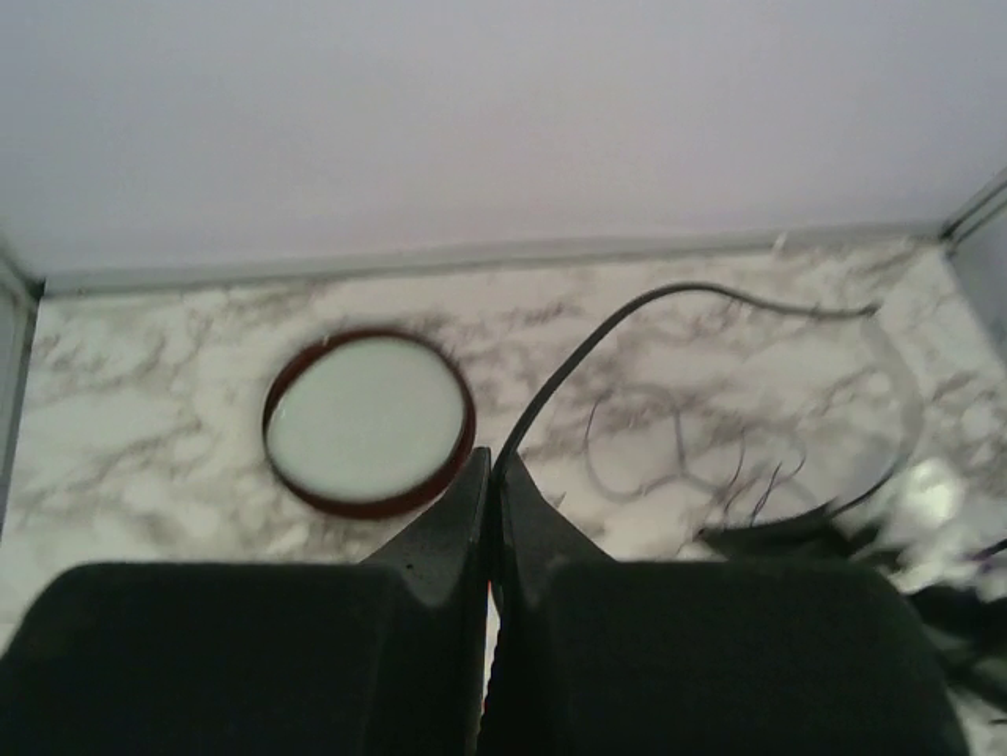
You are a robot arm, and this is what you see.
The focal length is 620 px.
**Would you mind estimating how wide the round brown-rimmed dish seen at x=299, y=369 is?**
8.0 inches.

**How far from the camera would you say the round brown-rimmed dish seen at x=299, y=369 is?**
23.9 inches.

